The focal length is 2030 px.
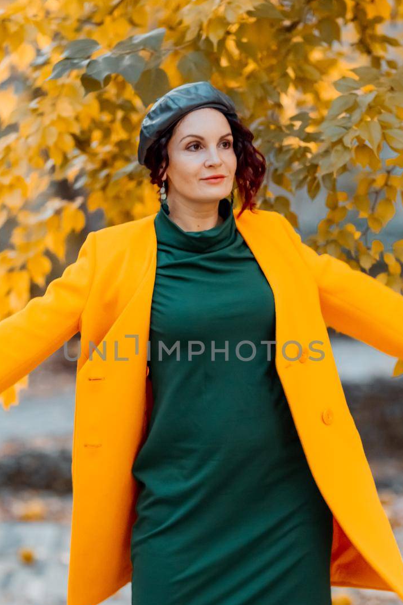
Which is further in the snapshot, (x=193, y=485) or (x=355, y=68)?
(x=355, y=68)

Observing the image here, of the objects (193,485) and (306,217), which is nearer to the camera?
(193,485)

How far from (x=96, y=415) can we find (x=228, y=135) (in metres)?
0.62

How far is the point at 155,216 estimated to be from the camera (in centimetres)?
431

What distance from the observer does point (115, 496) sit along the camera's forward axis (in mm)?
4159

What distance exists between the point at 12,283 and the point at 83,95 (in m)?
0.97

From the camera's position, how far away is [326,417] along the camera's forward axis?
4052mm

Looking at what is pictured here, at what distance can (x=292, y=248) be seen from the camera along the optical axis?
422 cm

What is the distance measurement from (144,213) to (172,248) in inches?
67.9

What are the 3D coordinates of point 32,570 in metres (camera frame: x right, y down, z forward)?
(-0.79, 1.25, 9.46)

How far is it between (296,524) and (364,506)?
0.14m

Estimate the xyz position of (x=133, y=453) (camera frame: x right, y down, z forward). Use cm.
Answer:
(-14, 31, 414)

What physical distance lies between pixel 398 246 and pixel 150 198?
108cm

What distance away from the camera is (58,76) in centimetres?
460

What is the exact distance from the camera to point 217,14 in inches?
180

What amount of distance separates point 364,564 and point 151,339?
70cm

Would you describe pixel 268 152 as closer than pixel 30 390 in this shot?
Yes

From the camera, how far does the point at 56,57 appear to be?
5.32 m

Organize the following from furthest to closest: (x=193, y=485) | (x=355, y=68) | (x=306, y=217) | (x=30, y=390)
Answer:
(x=306, y=217)
(x=30, y=390)
(x=355, y=68)
(x=193, y=485)

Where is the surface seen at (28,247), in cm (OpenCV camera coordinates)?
(-52, -16, 603)

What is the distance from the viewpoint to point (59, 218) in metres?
6.19

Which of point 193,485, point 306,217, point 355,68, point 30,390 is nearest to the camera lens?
point 193,485

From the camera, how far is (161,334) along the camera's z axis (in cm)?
401
